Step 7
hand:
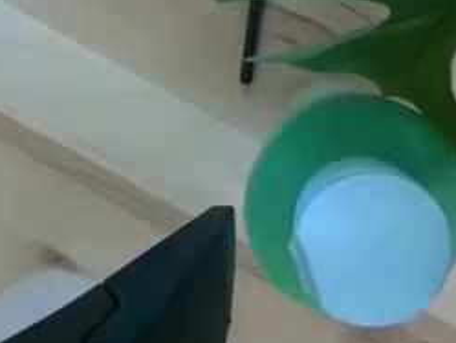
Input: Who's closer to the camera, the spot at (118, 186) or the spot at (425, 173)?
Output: spot at (425, 173)
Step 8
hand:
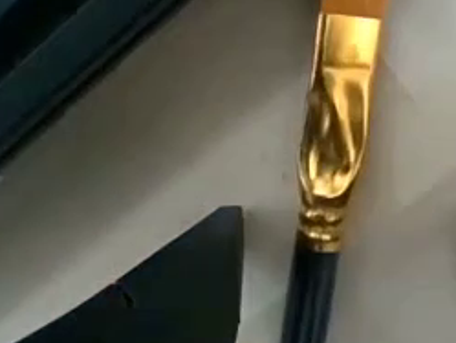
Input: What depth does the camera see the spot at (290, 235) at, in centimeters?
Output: 11
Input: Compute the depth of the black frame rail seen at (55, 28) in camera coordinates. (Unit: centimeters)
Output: 9
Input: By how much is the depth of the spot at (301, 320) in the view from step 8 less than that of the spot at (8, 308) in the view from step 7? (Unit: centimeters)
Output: 19
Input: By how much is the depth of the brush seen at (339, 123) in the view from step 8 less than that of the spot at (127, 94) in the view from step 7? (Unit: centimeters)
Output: 17
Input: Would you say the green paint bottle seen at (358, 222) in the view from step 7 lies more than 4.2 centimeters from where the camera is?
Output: Yes.
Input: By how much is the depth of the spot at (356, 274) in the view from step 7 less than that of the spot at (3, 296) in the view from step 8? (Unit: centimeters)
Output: 2
